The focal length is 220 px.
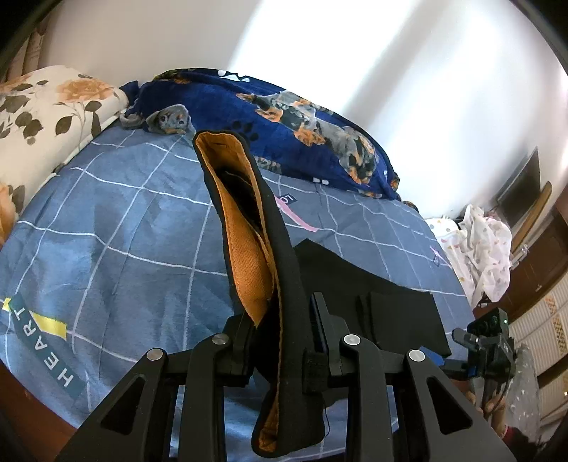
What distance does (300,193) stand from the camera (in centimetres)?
47.3

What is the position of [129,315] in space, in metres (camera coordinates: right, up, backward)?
(-0.165, -0.079, -0.179)

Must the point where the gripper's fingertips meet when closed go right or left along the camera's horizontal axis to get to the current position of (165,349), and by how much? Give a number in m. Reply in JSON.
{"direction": "left", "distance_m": 0.121}

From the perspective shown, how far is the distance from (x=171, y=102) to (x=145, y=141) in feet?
0.353

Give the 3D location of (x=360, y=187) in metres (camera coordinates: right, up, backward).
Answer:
(0.222, 0.157, -0.597)

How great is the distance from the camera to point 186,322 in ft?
0.685

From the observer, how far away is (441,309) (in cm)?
44.6

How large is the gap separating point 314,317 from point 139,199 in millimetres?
315

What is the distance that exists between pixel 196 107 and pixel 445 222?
1250 mm

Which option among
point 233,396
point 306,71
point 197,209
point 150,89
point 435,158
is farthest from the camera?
point 435,158

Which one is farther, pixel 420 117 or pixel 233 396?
pixel 420 117

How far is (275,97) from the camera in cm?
47.8

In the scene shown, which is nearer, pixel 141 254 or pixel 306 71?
pixel 141 254

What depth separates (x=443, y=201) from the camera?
97.7 cm

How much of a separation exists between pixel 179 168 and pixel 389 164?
0.720 metres

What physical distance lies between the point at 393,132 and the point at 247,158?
2.534 ft

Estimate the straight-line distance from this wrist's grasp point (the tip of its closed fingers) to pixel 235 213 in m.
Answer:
0.059

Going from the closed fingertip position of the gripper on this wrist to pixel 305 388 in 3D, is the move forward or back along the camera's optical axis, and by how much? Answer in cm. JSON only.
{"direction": "back", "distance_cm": 7.1}

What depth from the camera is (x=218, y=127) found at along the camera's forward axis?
40.1 centimetres

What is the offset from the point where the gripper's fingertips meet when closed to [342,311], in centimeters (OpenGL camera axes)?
(8.4, -6.8, -16.9)

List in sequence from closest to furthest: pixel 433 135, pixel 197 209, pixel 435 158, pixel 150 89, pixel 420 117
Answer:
pixel 197 209
pixel 150 89
pixel 420 117
pixel 433 135
pixel 435 158

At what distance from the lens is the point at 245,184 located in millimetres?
119

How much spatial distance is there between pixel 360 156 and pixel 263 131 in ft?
0.907

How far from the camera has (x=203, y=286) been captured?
0.246m

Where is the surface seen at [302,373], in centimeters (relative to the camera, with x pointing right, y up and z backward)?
(0.6, -4.4, -6.4)

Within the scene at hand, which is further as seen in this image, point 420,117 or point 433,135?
point 433,135

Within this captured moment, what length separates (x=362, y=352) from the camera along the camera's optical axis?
6.8cm
